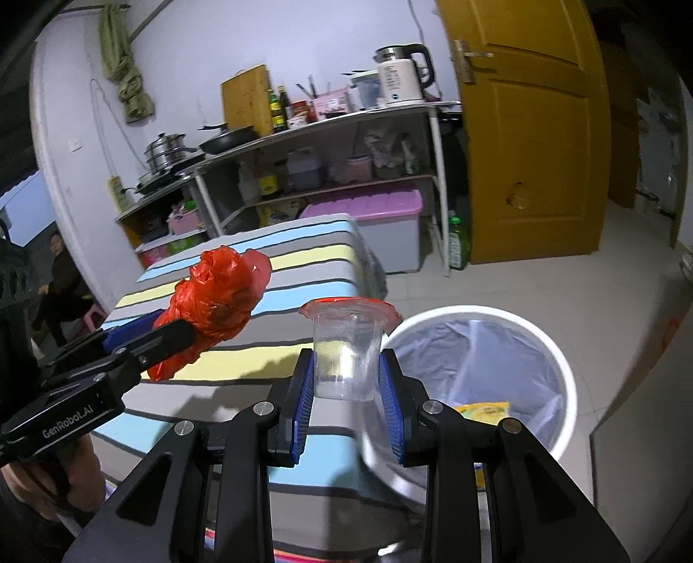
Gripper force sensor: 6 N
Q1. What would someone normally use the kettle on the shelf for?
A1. Boiling water

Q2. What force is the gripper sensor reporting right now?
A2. 6 N

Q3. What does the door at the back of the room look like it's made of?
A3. The door appears to be made of wood.

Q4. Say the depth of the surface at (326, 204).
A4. Approx. 122.7 centimeters.

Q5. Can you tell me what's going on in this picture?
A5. A gripper holds a clear plastic cup near a lined trash bin, beside a table with a striped cloth, while a second gripper holds a crumpled red plastic bag in a room with kitchen items on a shelf.

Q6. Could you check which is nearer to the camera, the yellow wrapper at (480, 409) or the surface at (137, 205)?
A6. The yellow wrapper at (480, 409).

